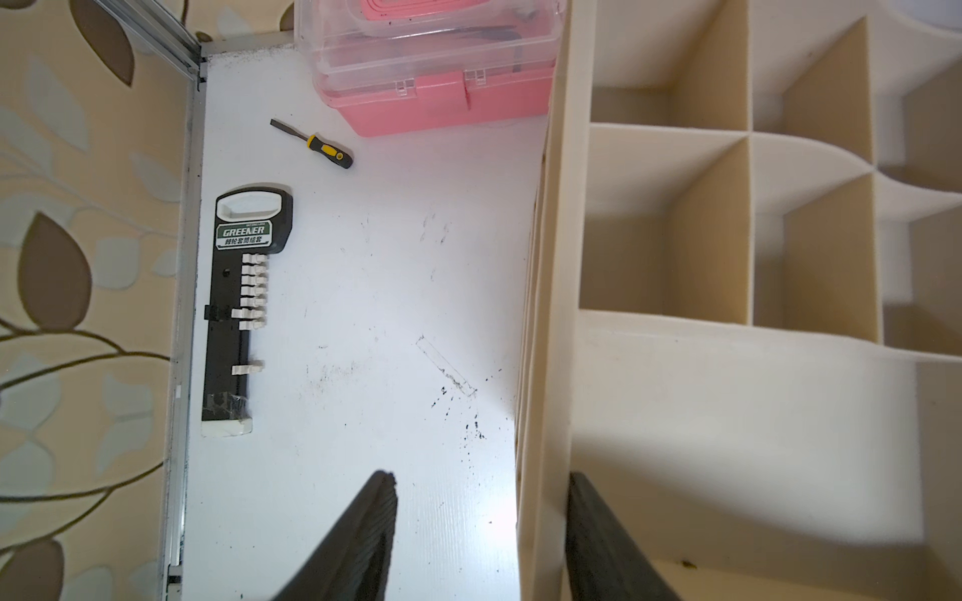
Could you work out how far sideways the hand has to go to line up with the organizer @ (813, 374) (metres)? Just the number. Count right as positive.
0.129

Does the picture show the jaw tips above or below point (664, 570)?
above

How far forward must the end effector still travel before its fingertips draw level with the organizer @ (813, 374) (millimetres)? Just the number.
41

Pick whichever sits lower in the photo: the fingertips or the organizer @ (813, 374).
the fingertips

